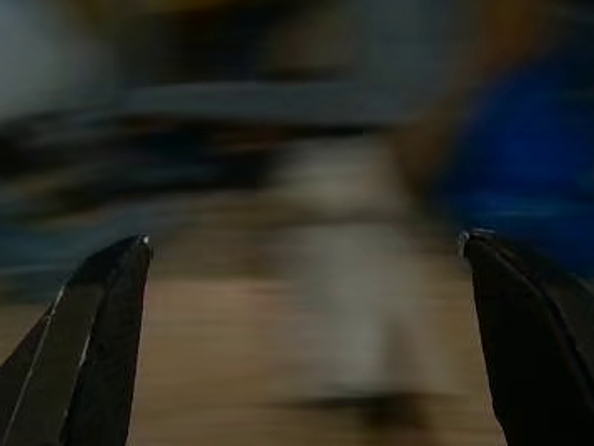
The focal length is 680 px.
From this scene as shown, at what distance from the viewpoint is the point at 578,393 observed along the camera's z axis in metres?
0.08

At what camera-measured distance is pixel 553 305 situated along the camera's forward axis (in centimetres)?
8.7

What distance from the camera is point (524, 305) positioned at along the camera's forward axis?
90 millimetres

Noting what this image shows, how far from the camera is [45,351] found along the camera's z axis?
0.08m

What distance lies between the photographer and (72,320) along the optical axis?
0.08m

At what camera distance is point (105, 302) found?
0.276ft
